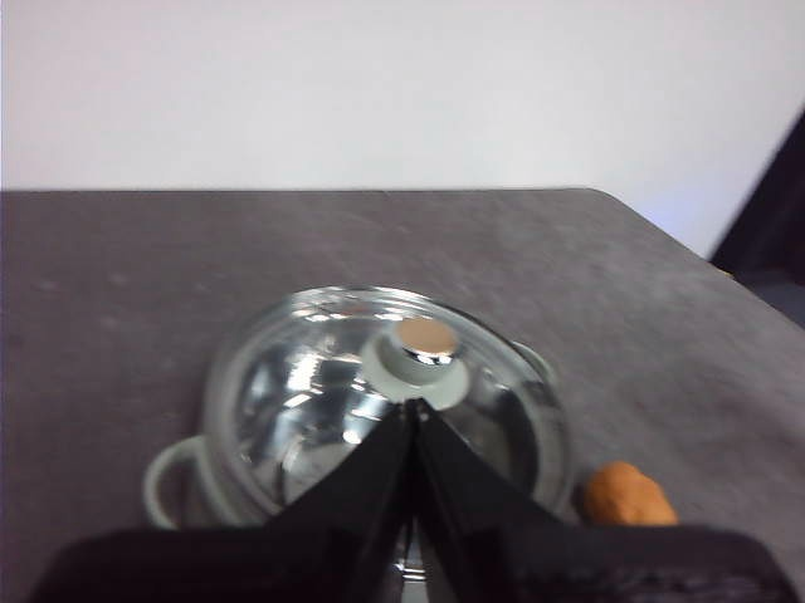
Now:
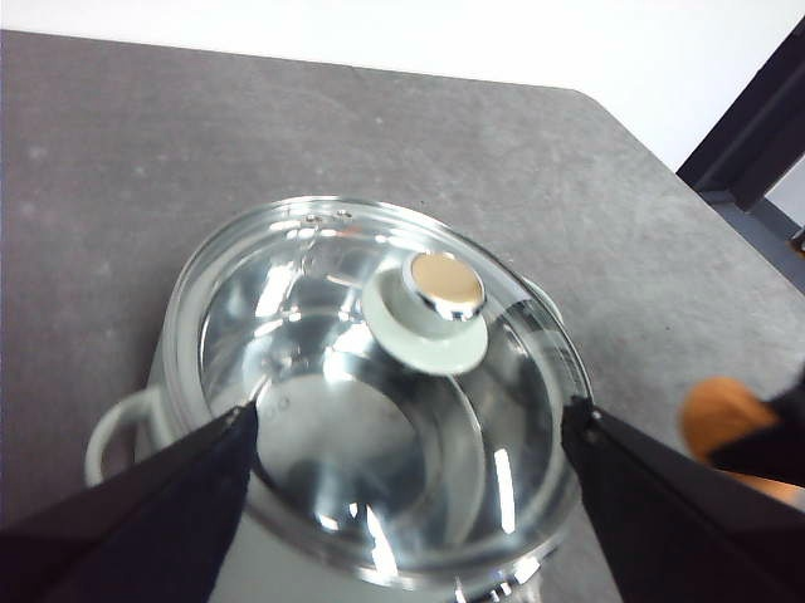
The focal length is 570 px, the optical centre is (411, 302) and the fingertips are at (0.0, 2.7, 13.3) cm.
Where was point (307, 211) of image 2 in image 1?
[323, 301]
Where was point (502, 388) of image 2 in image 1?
[489, 420]
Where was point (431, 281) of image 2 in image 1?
[414, 338]
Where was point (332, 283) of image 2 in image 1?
[348, 362]
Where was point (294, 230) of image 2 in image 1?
[312, 317]
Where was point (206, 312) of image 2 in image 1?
[243, 386]
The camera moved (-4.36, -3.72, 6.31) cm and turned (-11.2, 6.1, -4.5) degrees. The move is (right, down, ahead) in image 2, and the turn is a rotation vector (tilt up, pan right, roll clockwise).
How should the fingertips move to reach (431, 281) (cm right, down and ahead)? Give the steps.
In image 1: (414, 338)
Lens distortion: small
Without the rotation = (414, 338) rotated by (11.2, -6.1, 4.5) degrees = (354, 224)
Parallax in x = 354 − 431 = -77 px
Pixels from centre = 354 − 411 = -57 px
Depth = (focal length × move right − pixels from centre × move ahead) / parallax = (570 × (-4.36) − (-57) × 6.31) / (-77) = (-2485.2 − (-359.67)) / (-77) = -2125.53 / (-77) = 27.6 cm
Right of the camera = (x − centre x) × depth / focal length = (431 − 411) × 27.6 / 570 = 1.0 cm
Down from the camera = (y − centre y) × depth / focal length = (281 − 302) × 27.6 / 570 = -1.0 cm
Offset = (right, down, depth) − fingertips = (1.0, -1.0, 27.6) − (0.0, 2.7, 13.3) = (1.0, -3.7, 14.3) cm
Between the fingers? no
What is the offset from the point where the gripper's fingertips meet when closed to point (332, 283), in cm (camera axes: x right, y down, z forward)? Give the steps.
In image 1: (348, 362)
Lens distortion: small
Without the rotation = (348, 362) rotated by (11.2, -6.1, 4.5) degrees = (285, 243)
Parallax in x = 285 − 332 = -47 px
Pixels from centre = 285 − 411 = -126 px
Depth = (focal length × move right − pixels from centre × move ahead) / parallax = (570 × (-4.36) − (-126) × 6.31) / (-47) = (-2485.2 − (-795.06)) / (-47) = -1690.14 / (-47) = 36.0 cm
Right of the camera = (x − centre x) × depth / focal length = (332 − 411) × 36.0 / 570 = -5.0 cm
Down from the camera = (y − centre y) × depth / focal length = (283 − 302) × 36.0 / 570 = -1.2 cm
Offset = (right, down, depth) − fingertips = (-5.0, -1.2, 36.0) − (0.0, 2.7, 13.3) = (-5.0, -3.9, 22.7) cm
Between the fingers? no
